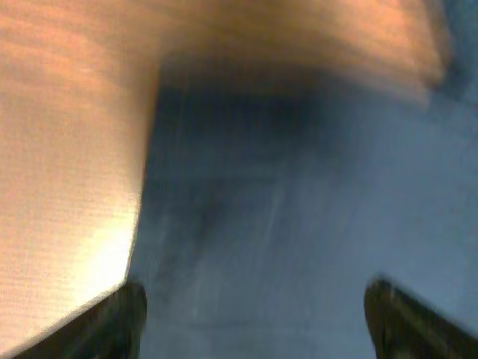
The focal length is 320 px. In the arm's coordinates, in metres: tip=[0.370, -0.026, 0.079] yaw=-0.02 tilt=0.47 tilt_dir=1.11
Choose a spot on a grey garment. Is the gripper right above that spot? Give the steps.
Grey garment: at (329, 188)
Spot straight below the gripper: (222, 234)
Error right in the picture ≈ 0.064 m
Error up in the picture ≈ 0.025 m
Picture right, in the arm's axes = (cos(yaw), sin(yaw)) = (cos(-0.02), sin(-0.02)) = (1.000, -0.020)
Picture up, in the arm's axes = (-sin(yaw), cos(yaw)) = (0.020, 1.000)
Move = error right × picture right + error up × picture up = 0.064 × (1.000, -0.020) + 0.025 × (0.020, 1.000) = (0.065, 0.024) m
Target = tip + move = (0.370, -0.026) + (0.065, 0.024) = (0.435, -0.002) m
Length of the move = √(0.065² + 0.024²) = 0.069 m
Lined up (within 0.02 m)? 0.069 ≥ 0.02, so no
